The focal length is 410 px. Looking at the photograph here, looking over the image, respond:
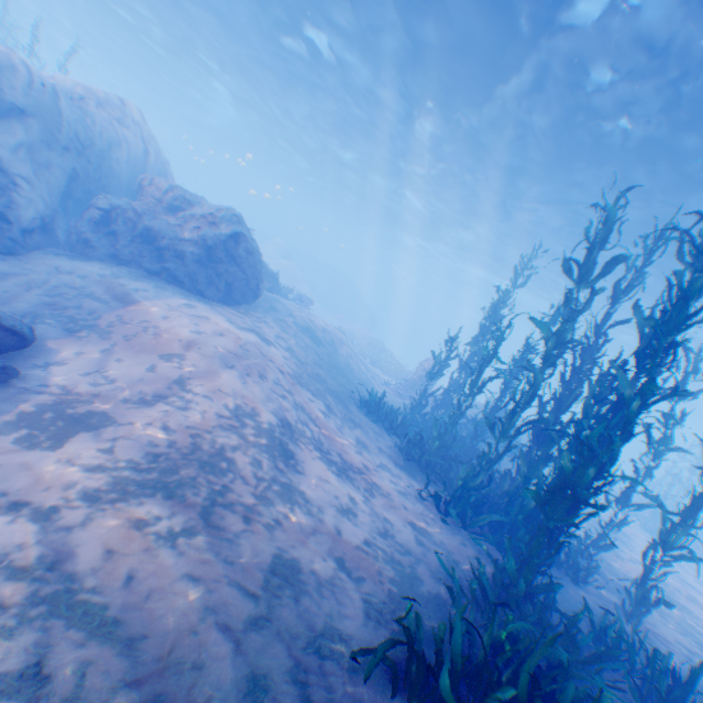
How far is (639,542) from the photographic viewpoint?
16.2m

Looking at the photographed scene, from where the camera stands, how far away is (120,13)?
2954 centimetres

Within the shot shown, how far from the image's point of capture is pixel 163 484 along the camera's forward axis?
15.7 feet

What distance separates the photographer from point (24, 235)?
10439mm

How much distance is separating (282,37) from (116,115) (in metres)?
9.75

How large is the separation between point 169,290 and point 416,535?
339 inches

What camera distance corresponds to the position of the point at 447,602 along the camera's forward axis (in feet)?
16.7

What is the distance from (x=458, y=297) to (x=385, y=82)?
1846 inches

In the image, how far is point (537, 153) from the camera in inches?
712

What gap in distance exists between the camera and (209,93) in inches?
1394

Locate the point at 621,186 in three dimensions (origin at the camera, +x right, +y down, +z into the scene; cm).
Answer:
(1139, -687, 1695)

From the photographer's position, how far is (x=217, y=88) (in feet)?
109

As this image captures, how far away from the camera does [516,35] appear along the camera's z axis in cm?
1304

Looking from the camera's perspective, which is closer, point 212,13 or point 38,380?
point 38,380

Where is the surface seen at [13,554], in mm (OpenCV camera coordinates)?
(-2928, 1772, 3610)

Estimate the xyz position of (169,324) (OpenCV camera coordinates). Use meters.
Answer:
(-3.75, -0.53, 8.64)

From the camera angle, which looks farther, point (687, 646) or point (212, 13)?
point (212, 13)

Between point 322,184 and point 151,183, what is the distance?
32.0 meters

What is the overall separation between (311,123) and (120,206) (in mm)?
20941

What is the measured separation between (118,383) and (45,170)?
8.93 m

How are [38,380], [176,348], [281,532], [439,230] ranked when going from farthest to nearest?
[439,230] > [176,348] > [38,380] > [281,532]

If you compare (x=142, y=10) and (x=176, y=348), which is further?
(x=142, y=10)

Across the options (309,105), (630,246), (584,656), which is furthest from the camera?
(309,105)
